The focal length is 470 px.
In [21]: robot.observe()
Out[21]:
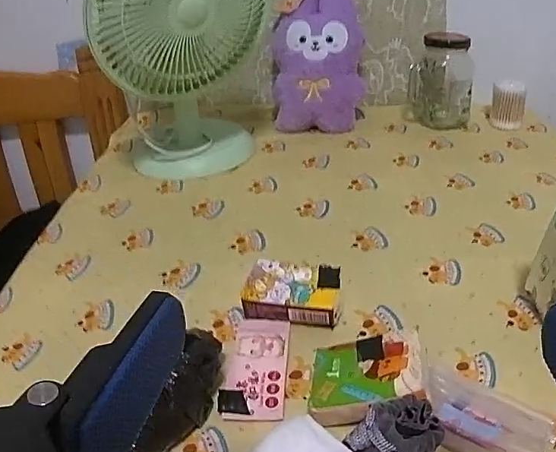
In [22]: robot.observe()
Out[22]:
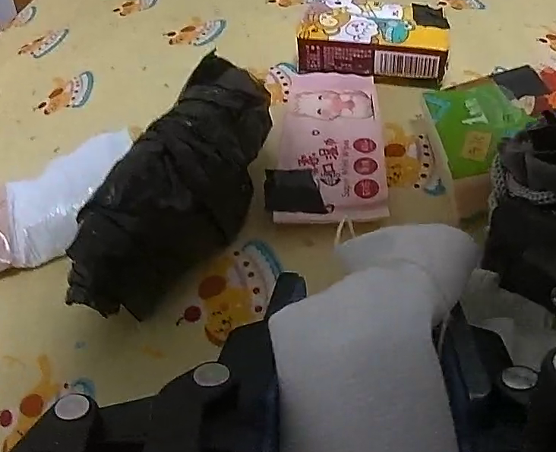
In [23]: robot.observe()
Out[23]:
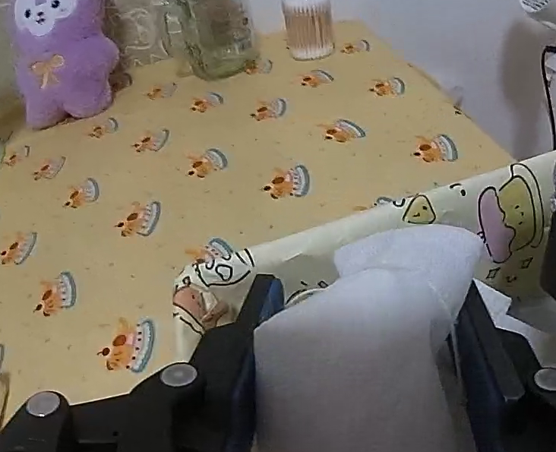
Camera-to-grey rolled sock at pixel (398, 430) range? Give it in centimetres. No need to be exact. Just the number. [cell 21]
21
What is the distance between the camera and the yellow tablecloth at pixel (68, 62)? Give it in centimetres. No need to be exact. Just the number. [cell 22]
26
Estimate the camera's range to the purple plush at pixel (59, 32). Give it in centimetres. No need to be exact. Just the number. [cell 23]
46
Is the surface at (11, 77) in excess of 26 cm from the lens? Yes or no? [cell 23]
Yes.
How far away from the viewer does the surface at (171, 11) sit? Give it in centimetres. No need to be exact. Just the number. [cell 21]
43
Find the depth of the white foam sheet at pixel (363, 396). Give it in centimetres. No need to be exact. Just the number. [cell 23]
8
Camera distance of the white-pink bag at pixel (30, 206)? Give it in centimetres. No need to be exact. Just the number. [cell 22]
16
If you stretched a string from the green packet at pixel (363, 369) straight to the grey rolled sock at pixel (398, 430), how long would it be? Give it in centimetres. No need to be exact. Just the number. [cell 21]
7
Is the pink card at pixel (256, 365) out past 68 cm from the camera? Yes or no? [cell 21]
No.
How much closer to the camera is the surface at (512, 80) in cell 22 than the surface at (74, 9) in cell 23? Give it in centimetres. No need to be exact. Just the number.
30
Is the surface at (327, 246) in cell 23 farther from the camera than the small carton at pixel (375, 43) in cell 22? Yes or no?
No.
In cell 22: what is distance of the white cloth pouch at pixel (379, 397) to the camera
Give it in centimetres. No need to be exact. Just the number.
8
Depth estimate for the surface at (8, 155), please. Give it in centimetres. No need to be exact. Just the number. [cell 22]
21
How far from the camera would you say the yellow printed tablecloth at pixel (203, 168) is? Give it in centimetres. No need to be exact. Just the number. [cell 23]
39
